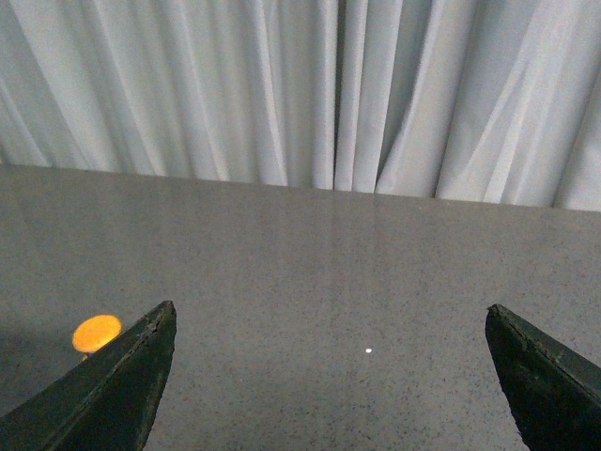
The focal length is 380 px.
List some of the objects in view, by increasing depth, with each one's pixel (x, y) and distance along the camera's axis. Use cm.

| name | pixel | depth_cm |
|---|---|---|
| orange round object | [97, 332] | 31.2 |
| white curtain | [491, 101] | 51.1 |

